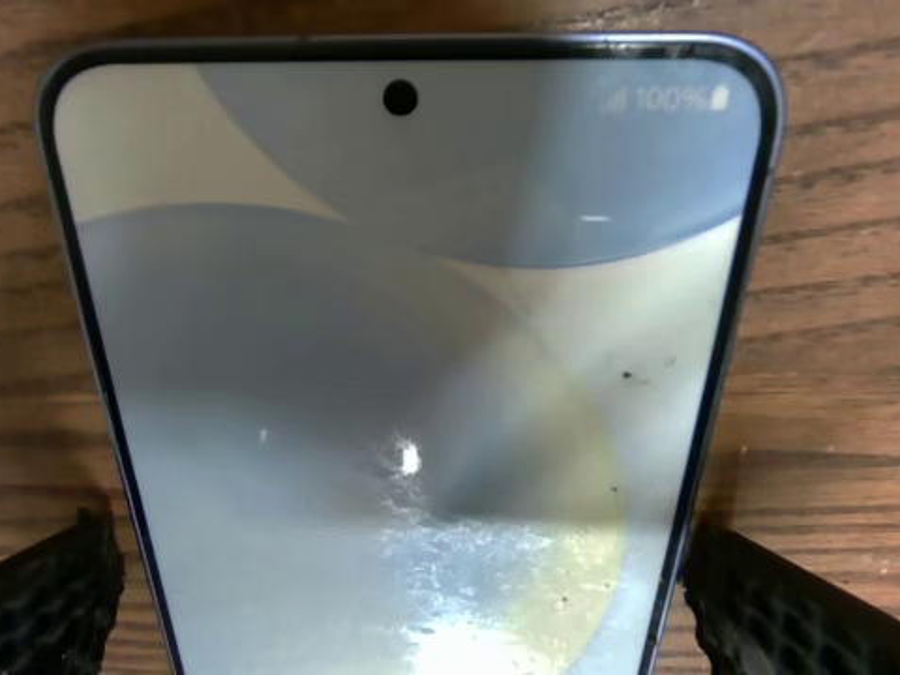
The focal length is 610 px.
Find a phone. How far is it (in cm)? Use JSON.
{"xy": [409, 231], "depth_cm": 6.7}
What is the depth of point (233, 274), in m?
0.070
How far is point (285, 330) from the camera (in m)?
0.072
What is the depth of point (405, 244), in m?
0.067
